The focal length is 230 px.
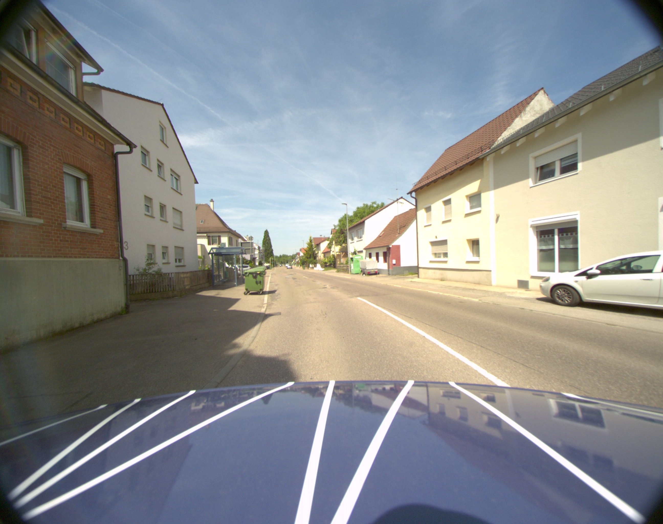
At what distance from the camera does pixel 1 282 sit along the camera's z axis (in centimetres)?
421

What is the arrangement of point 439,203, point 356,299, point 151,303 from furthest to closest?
point 439,203 → point 151,303 → point 356,299

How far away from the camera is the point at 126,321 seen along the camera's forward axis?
703 cm

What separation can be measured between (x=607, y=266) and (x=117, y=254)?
1363 centimetres

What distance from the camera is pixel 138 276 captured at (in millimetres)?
11611

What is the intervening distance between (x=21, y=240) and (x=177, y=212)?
529 inches

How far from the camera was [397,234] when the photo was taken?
2211 cm

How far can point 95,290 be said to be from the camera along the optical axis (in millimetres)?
6321

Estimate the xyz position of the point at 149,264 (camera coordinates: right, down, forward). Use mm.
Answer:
(-8905, -26, 11304)

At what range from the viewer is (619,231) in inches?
270

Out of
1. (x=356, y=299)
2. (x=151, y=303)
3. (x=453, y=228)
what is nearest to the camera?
(x=356, y=299)

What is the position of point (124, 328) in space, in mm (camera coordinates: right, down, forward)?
(-5587, 1722, 6247)

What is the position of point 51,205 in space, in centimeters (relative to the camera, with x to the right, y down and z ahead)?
(-640, -135, 530)

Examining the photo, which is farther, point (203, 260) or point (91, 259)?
point (203, 260)

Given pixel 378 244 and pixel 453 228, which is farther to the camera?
pixel 378 244

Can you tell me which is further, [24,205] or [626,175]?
[626,175]

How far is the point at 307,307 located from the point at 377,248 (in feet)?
53.5

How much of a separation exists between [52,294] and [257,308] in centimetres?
532

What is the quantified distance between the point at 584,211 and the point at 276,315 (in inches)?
423

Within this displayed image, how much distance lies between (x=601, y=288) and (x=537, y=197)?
15.2ft

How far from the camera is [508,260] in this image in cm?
1024

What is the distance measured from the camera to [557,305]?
680 centimetres

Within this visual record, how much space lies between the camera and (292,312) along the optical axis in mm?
8283
